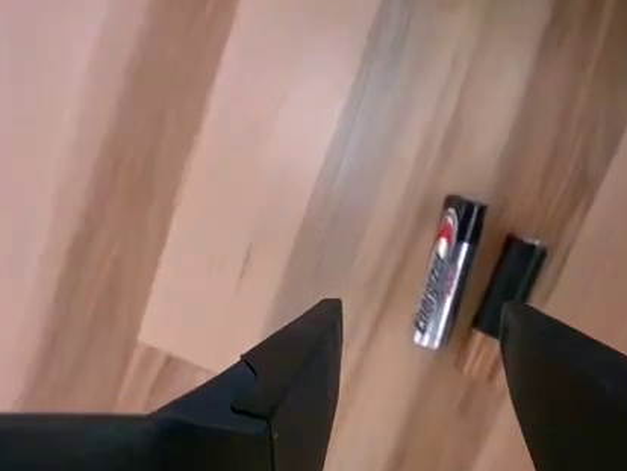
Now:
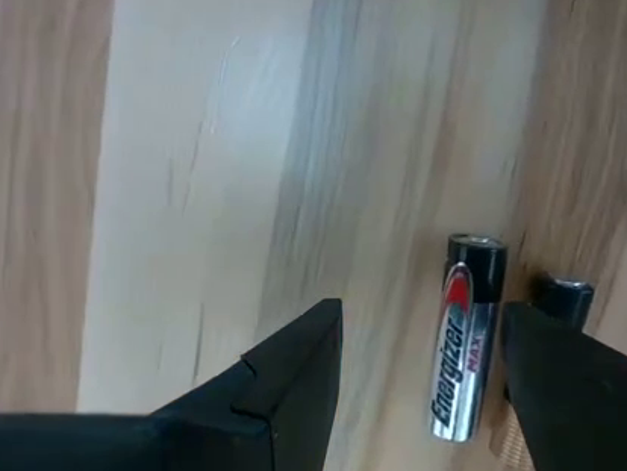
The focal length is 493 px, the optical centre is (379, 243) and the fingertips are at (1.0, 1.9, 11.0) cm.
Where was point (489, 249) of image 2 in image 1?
[474, 203]
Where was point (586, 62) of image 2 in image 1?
[566, 85]
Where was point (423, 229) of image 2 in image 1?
[428, 186]
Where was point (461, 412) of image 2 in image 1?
[436, 325]
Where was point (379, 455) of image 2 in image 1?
[370, 352]
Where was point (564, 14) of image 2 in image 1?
[553, 48]
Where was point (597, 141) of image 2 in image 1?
[567, 143]
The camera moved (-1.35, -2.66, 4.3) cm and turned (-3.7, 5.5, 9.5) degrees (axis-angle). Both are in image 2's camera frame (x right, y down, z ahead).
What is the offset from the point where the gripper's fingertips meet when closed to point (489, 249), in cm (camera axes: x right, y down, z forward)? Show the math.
Match in image 1: (474, 203)
Lens distortion: small
With the camera's turn undone = (474, 203) rotated by (3.7, -5.5, -9.5) degrees = (416, 160)
Shift in y = 160 - 249 = -89 px
Pixels from centre = 160 - 243 = -83 px
Depth = (focal length × move down - pixels from centre × move ahead) / shift = (493 × (-2.66) - (-83) × 4.3) / (-89) = (-1311.38 - (-356.9)) / (-89) = -954.48 / (-89) = 10.7 cm
Right of the camera = (x - centre x) × depth / focal length = (489 - 379) × 10.7 / 493 = 2.4 cm
Down from the camera = (y - centre y) × depth / focal length = (249 - 243) × 10.7 / 493 = 0.1 cm
Offset = (right, down, depth) - fingertips = (2.4, 0.1, 10.7) - (1.0, 1.9, 11.0) = (1.4, -1.8, -0.3) cm
Between the fingers? maybe
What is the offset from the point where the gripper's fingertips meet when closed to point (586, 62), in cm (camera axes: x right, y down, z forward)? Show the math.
Match in image 1: (566, 85)
Lens distortion: small
With the camera's turn undone = (566, 85) rotated by (3.7, -5.5, -9.5) degrees = (487, 29)
Shift in x = 487 - 586 = -99 px
Pixels from centre = 487 - 379 = 108 px
Depth = (focal length × move right - pixels from centre × move ahead) / shift = (493 × (-1.35) - 108 × 4.3) / (-99) = (-665.55 - 464.4) / (-99) = -1129.95 / (-99) = 11.4 cm
Right of the camera = (x - centre x) × depth / focal length = (586 - 379) × 11.4 / 493 = 4.8 cm
Down from the camera = (y - centre y) × depth / focal length = (62 - 243) × 11.4 / 493 = -4.2 cm
Offset = (right, down, depth) - fingertips = (4.8, -4.2, 11.4) - (1.0, 1.9, 11.0) = (3.8, -6.1, 0.4) cm
Between the fingers? no
